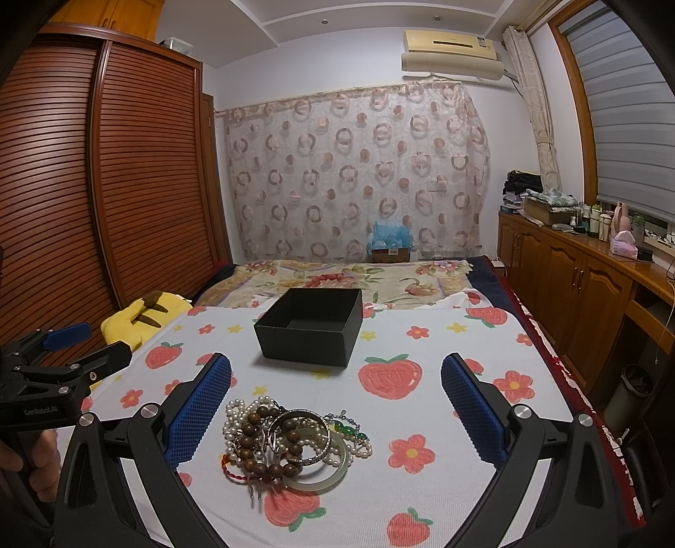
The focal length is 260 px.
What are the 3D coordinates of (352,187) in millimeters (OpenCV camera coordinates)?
(133, -805, 2053)

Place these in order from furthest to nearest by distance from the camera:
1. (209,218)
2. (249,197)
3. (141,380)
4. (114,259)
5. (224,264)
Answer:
(249,197) > (224,264) > (209,218) > (114,259) > (141,380)

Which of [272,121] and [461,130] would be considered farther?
[272,121]

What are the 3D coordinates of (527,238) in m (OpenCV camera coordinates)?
(1.346, -0.324, 1.449)

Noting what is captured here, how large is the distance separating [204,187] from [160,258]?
0.525 m

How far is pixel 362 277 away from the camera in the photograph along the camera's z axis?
136.0 cm

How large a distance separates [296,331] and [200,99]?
155.0 cm

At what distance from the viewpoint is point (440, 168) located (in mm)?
1843

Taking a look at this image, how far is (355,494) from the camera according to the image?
0.544 feet

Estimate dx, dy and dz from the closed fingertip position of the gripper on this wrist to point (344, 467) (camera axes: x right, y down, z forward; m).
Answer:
(0.006, 0.124, 0.058)

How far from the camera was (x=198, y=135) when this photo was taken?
113.3 centimetres

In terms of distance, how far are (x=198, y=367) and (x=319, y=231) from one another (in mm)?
1980

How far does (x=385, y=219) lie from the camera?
2.121 m

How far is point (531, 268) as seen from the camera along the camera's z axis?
1.428 metres

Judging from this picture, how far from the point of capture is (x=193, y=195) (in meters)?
1.185

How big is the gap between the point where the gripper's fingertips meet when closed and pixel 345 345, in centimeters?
19.2

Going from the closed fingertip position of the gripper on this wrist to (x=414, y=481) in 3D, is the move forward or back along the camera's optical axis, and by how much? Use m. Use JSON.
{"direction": "forward", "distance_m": 0.040}

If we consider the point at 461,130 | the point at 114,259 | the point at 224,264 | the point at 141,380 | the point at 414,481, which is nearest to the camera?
the point at 414,481

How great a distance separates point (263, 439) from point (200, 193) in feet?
4.587

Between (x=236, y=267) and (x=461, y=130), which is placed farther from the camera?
(x=461, y=130)

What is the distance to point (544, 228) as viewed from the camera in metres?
1.201

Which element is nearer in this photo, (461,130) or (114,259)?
(114,259)

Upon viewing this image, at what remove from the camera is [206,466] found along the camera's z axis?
0.191 meters

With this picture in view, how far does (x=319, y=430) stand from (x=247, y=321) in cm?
29.7

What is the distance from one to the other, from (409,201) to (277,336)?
1974mm

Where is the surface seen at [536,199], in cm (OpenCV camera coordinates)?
(127.1, -54.1, 122.0)

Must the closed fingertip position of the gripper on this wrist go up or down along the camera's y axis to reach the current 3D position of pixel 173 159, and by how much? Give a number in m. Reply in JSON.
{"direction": "up", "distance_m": 0.656}
